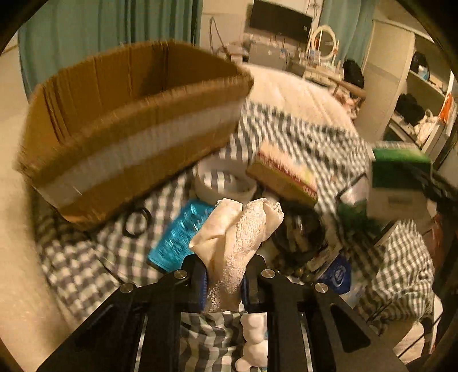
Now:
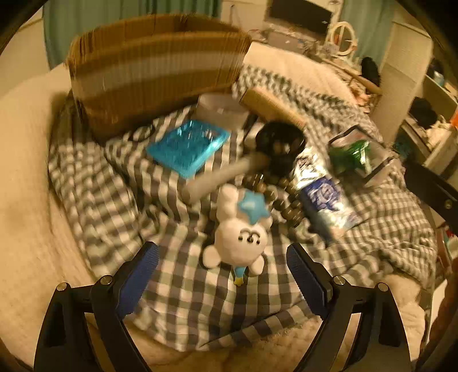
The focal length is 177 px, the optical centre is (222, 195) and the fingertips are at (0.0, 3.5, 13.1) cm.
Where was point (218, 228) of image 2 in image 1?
[247, 348]
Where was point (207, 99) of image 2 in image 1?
[205, 169]
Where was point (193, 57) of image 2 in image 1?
[186, 122]
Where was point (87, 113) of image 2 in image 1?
[66, 220]
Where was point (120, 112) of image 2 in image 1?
[105, 207]
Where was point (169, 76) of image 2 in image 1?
[158, 154]
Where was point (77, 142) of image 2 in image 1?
[66, 244]
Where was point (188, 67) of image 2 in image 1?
[181, 137]
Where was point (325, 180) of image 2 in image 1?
[339, 260]
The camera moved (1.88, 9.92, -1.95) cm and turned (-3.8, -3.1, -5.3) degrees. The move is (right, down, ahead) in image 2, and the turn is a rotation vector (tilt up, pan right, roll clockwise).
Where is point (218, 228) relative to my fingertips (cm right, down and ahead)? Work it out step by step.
Match in image 1: (247, 348)
Lens distortion: too large to triangulate
Depth: about 13.0 cm
Right of the camera = (x - centre x) * depth / focal length = (218 - 222) * 13.0 / 177 = -0.3 cm
Down from the camera = (y - centre y) * depth / focal length = (228 - 195) * 13.0 / 177 = 2.4 cm
Offset = (right, down, depth) - fingertips = (-0.3, 2.4, 13.0) - (0.0, 3.5, 13.1) = (-0.3, -1.1, -0.1) cm
Is that point where the fingertips would close? maybe
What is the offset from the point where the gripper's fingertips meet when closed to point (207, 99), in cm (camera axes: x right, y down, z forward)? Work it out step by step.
Match in image 1: (205, 169)
Lens distortion: too large to triangulate
Depth: about 26.1 cm
Right of the camera: about -2.6 cm
Down from the camera: about -16.0 cm
Offset = (right, down, depth) - fingertips = (-2.6, -16.0, 26.1) - (0.0, 3.5, 13.1) = (-2.6, -19.5, 13.0) cm
Is that point where the fingertips would close? no
